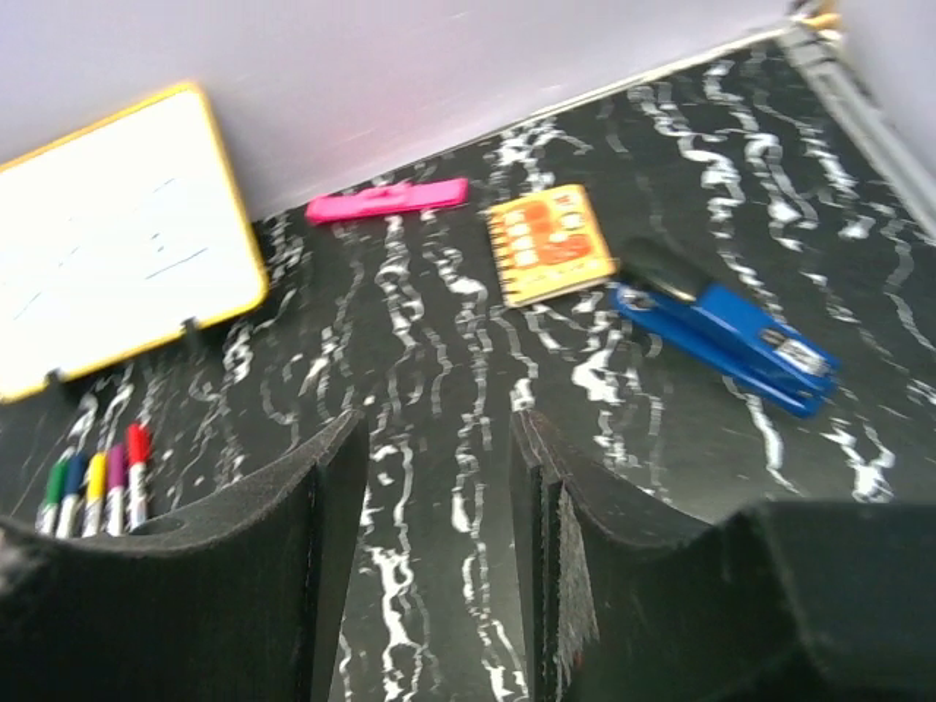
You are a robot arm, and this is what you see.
If something struck the blue stapler on its right as seen in the photo, would the blue stapler move toward the middle or the edge of the frame?
[1] the middle
[2] the edge
[1] the middle
In which direction, left or right, would the blue stapler travel across the frame if it were brought toward the middle?
[1] right
[2] left
[2] left
If you stood in front of the camera looking at it, would the purple cap at [114, 457] be on your right?
[1] yes
[2] no
[1] yes
A vertical line starts at the photo's centre and slides sideways. To reach a side edge without ever crossing the purple cap at [114, 457], which way should it slide, left or right?
[1] right
[2] left
[1] right
